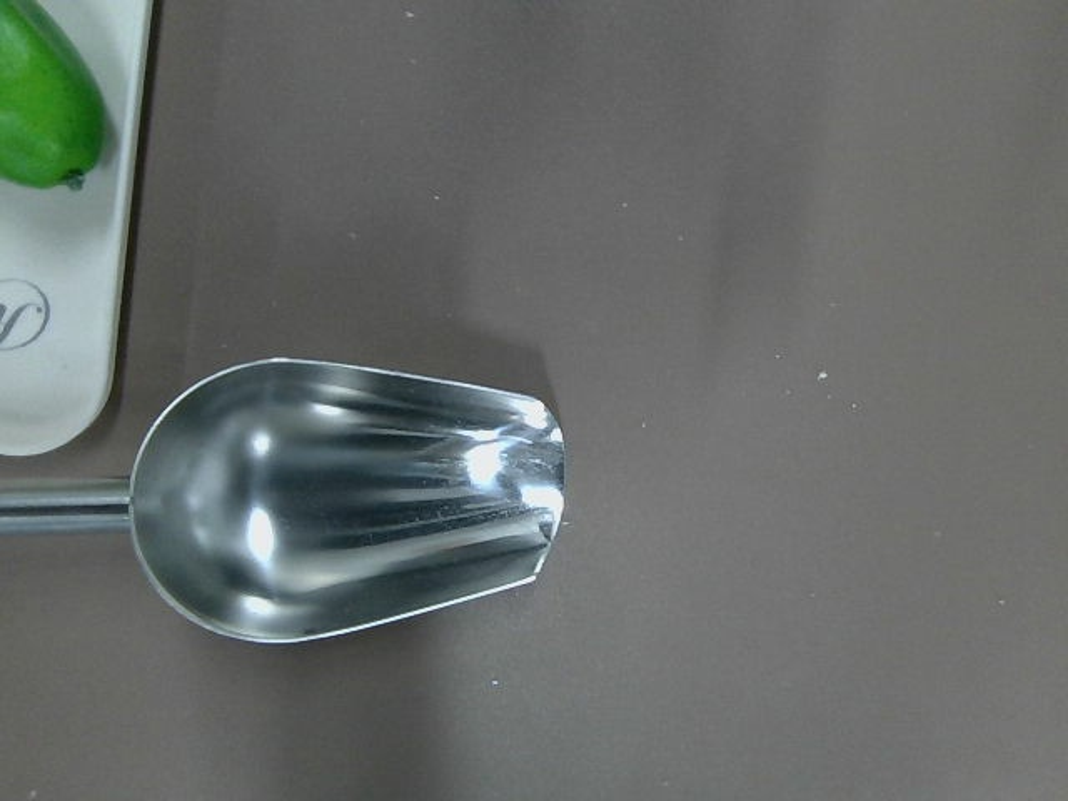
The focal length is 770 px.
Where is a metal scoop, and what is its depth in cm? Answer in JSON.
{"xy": [352, 498], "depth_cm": 28.3}
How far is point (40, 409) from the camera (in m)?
0.291
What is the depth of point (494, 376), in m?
0.296
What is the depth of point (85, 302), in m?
0.286
